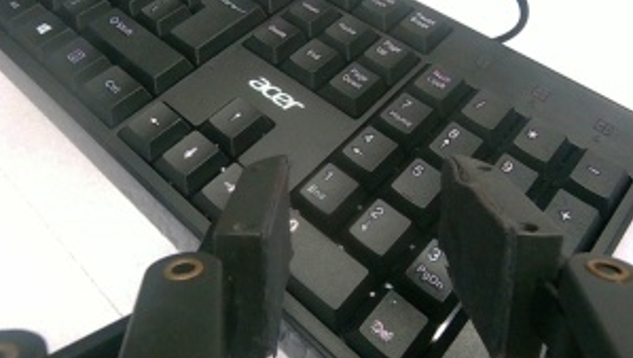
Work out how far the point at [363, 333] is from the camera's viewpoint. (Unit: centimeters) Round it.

That's 11 cm.

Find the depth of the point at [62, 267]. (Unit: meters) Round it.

0.14 m, roughly.

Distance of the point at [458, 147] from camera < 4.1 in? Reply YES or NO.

NO

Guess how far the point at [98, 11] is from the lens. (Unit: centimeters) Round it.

About 18 cm.

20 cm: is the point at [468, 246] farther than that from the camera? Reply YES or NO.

NO

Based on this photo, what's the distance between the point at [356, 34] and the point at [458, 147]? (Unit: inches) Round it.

2 in or so.

